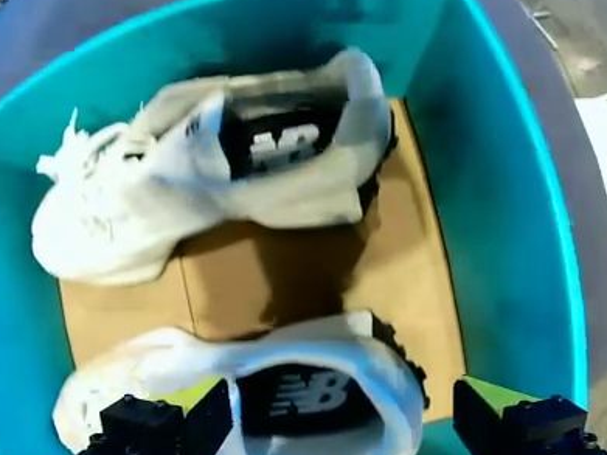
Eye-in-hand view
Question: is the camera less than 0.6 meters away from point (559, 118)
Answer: yes

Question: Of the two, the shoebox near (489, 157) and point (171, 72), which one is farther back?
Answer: point (171, 72)

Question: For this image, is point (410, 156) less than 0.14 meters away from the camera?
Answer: no

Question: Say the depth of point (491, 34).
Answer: 0.131 meters

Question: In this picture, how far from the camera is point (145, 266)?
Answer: 0.227 meters

